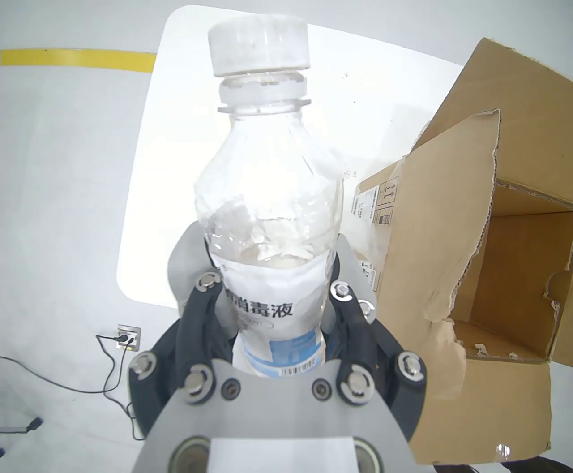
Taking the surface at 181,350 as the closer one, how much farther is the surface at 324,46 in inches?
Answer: Around 13.1 in, I think.
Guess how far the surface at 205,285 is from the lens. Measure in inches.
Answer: 3.6 in or so.
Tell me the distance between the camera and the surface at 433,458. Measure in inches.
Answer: Its depth is about 8.3 in.
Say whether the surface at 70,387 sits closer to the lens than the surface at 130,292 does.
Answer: No.
